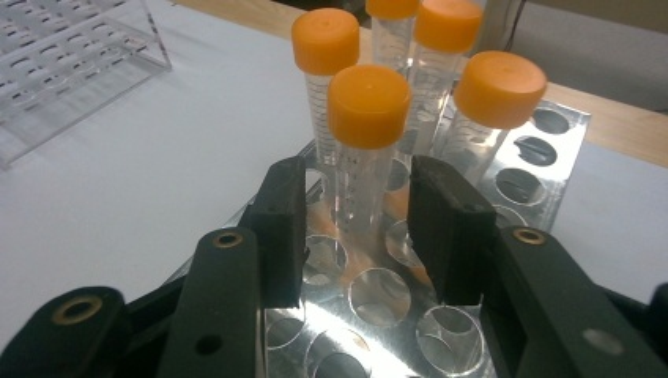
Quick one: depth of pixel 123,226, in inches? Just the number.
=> 8.5
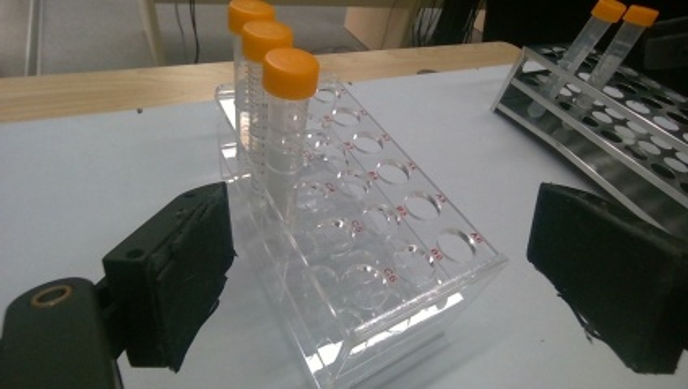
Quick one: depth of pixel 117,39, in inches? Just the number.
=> 66.3
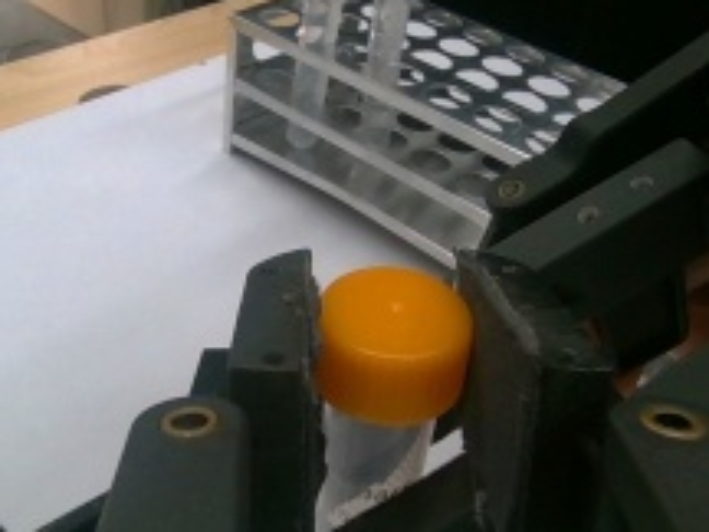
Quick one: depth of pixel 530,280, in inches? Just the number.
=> 3.8
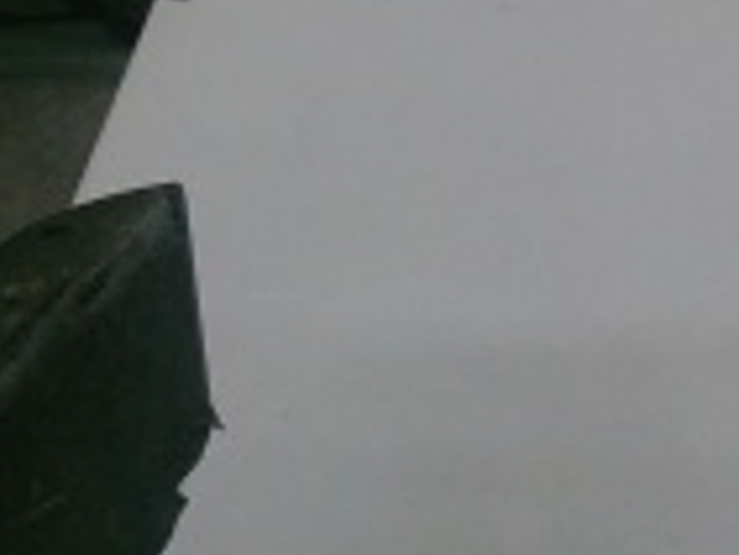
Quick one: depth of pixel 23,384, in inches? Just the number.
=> 2.9
